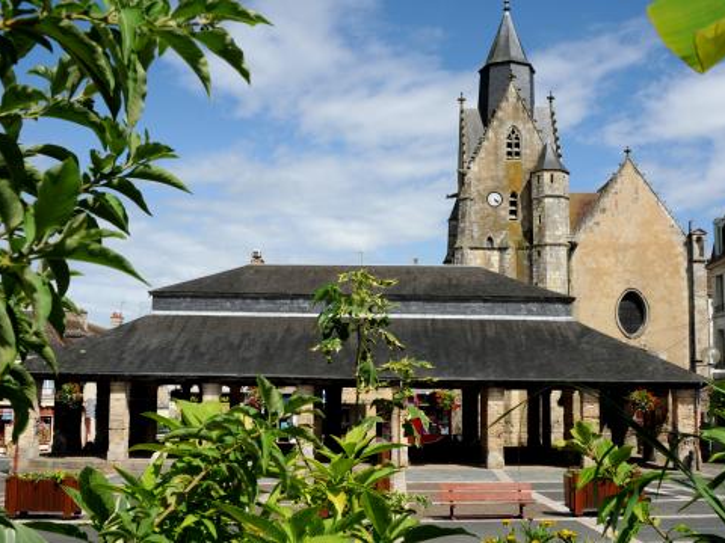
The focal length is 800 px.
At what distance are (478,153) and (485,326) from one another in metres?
16.5

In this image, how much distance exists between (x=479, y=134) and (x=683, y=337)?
16.3 m

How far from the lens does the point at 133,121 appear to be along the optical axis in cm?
139

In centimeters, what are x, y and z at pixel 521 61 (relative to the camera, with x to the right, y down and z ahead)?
(889, -1174, 4464)

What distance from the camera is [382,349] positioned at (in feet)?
80.8

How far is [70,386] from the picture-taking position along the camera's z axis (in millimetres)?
23413

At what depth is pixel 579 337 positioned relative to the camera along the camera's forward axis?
2532cm

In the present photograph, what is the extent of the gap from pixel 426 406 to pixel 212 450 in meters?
31.1

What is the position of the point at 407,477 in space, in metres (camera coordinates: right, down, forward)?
(1.14, 5.24, 20.41)

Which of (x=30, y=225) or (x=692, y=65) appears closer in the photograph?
(x=692, y=65)

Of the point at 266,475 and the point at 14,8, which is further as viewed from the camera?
the point at 266,475

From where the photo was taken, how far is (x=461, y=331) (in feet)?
84.7

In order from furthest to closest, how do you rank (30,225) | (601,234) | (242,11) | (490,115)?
1. (490,115)
2. (601,234)
3. (242,11)
4. (30,225)

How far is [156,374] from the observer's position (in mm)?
22099

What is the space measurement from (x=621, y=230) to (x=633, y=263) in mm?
1600

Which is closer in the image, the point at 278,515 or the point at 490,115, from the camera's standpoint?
the point at 278,515

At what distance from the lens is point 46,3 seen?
4.51 ft

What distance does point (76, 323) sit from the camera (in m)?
49.4

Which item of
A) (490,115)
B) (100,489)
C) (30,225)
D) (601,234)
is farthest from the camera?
(490,115)

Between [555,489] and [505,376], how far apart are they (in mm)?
4041

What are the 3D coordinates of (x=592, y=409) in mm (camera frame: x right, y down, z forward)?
(6430, 3857, 22315)

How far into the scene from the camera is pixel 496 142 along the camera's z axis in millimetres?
40890

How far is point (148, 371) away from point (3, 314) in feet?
71.9
